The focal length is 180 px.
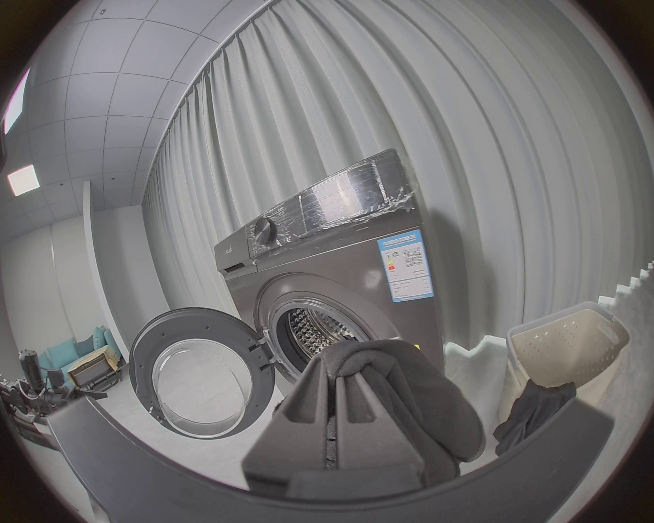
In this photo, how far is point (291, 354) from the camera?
1.713 feet

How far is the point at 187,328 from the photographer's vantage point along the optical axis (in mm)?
382

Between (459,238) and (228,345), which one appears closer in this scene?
(228,345)

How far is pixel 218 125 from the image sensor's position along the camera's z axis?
106.5 cm

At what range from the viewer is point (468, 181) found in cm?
53.3

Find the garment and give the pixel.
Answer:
[415,402]

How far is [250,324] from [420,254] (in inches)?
20.87

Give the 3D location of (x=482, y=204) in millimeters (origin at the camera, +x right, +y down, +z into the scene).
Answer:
(596, -219, 523)

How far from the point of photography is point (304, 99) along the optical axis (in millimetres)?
760

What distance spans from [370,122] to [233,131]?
1.011m

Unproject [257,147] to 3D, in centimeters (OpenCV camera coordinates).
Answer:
(-45.2, -73.3, 97.7)

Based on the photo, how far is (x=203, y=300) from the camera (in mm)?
1727

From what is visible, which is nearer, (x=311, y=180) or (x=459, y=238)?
(x=459, y=238)

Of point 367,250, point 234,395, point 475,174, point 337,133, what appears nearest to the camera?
point 367,250

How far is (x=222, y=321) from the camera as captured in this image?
0.440 meters

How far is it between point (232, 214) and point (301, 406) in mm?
1405

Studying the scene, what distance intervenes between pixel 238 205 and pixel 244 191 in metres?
0.108

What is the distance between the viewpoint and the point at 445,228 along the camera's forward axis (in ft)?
2.036
